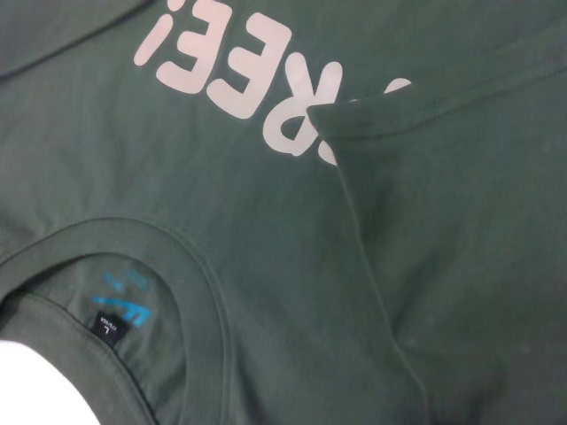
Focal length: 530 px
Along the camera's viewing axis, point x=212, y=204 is 28 cm out.
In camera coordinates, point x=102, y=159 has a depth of 32 cm.
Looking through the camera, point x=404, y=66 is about 26 cm away.
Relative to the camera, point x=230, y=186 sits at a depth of 28 cm.
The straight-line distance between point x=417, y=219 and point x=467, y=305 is 4 cm.
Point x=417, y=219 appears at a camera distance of 23 cm.
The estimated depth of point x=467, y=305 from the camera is 21 cm.
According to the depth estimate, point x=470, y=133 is 23 cm from the camera.
